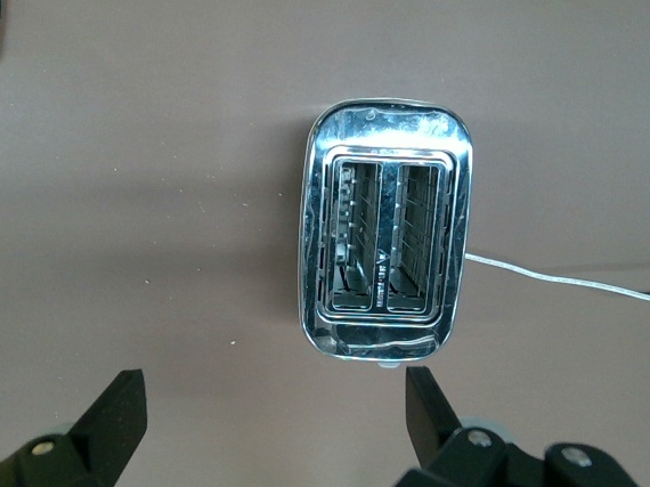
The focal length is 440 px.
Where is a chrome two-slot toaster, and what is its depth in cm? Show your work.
Position in the image: (386, 242)
Edge pixels: (372, 360), (394, 100)
Size in the image = sqrt((394 - 372)**2 + (360 - 100)**2) = 261 px
True size ~ 24.9 cm
Depth = focal length * true size / size in the image = 440 * 24.9 / 261 = 42.0 cm
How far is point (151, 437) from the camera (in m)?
0.65
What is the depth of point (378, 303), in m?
0.42
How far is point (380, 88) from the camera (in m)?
0.56
